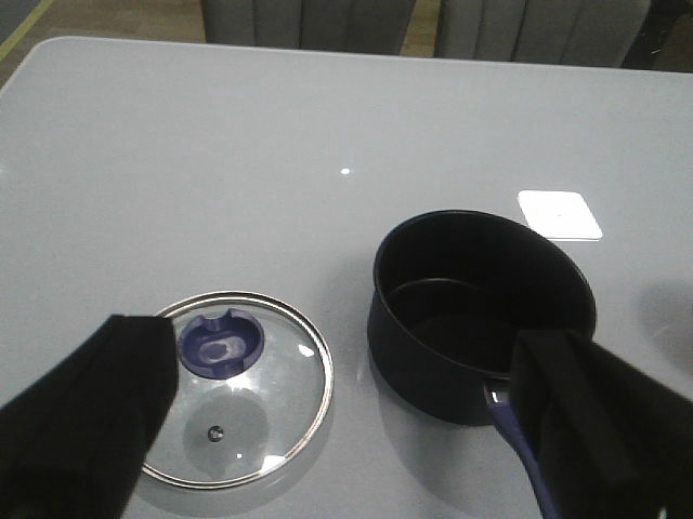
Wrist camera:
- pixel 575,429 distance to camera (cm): 8.1
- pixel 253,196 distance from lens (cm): 59.3
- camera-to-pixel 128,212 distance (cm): 55.5
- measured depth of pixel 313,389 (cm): 42.9
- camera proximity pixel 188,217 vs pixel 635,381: pixel 635,381
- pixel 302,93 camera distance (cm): 76.4
